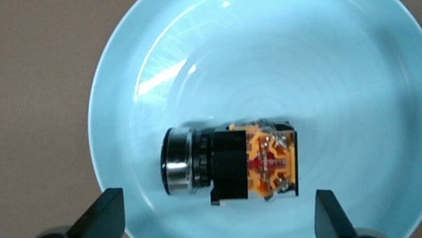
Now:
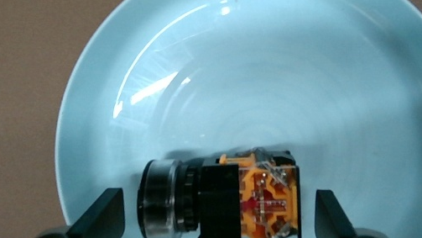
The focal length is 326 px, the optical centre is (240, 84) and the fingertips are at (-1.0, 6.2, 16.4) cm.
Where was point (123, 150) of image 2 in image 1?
[145, 121]
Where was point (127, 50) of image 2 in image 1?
[148, 35]
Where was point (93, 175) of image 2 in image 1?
[120, 142]
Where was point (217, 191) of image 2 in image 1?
[227, 152]
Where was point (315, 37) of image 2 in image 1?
[312, 24]
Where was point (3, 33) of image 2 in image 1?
[38, 18]
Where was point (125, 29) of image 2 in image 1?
[147, 16]
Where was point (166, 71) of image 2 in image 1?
[182, 52]
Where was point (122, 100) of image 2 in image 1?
[143, 78]
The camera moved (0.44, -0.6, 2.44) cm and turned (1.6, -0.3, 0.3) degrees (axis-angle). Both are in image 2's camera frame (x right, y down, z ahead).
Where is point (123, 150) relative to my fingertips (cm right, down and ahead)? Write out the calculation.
Same point in image 1: (145, 121)
Lens distortion: small
With the camera's turn undone = (145, 121) rotated by (-1.6, 0.3, -0.3) degrees = (147, 131)
Shift in x = 147 - 123 = 24 px
Pixels from centre = 147 - 240 = -93 px
Depth = (focal length × move right - pixels from centre × move ahead) / shift = (326 × 0.44 - (-93) × 2.44) / 24 = (143.44 - (-226.92)) / 24 = 370.36 / 24 = 15.4 cm
Right of the camera = (x - centre x) × depth / focal length = (123 - 240) × 15.4 / 326 = -5.5 cm
Down from the camera = (y - centre y) × depth / focal length = (150 - 84) × 15.4 / 326 = 3.1 cm
Offset = (right, down, depth) - fingertips = (-5.5, 3.1, 15.4) - (-1.0, 6.2, 16.4) = (-4.5, -3.1, -1.0) cm
If I closed now, would that point be between the fingertips? no
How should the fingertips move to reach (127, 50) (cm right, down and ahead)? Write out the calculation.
Same point in image 1: (148, 35)
Lens distortion: small
With the camera's turn undone = (148, 35) rotated by (-1.6, 0.3, -0.3) degrees = (150, 45)
Shift in x = 150 - 127 = 23 px
Pixels from centre = 150 - 240 = -90 px
Depth = (focal length × move right - pixels from centre × move ahead) / shift = (326 × 0.44 - (-90) × 2.44) / 23 = (143.44 - (-219.6)) / 23 = 363.04 / 23 = 15.8 cm
Right of the camera = (x - centre x) × depth / focal length = (127 - 240) × 15.8 / 326 = -5.5 cm
Down from the camera = (y - centre y) × depth / focal length = (50 - 84) × 15.8 / 326 = -1.6 cm
Offset = (right, down, depth) - fingertips = (-5.5, -1.6, 15.8) - (-1.0, 6.2, 16.4) = (-4.5, -7.8, -0.6) cm
If I closed now, would that point be between the fingertips? no
